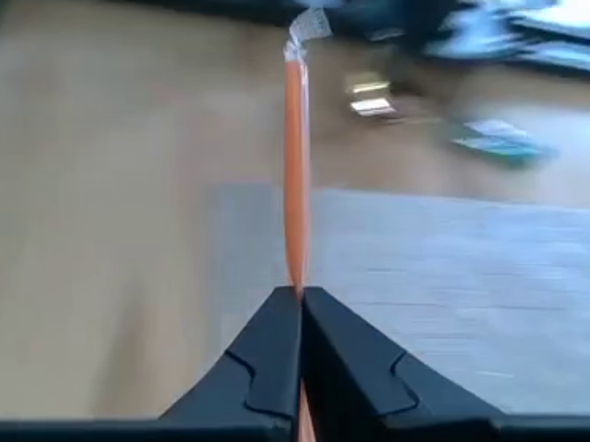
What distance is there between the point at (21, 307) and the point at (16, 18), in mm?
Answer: 219 mm
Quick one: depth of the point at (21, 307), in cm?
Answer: 25 cm
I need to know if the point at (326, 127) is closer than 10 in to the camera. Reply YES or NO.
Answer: NO
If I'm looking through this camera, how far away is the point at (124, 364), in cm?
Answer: 25 cm
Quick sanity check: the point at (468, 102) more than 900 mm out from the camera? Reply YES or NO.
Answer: NO
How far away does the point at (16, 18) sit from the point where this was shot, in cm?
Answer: 35 cm
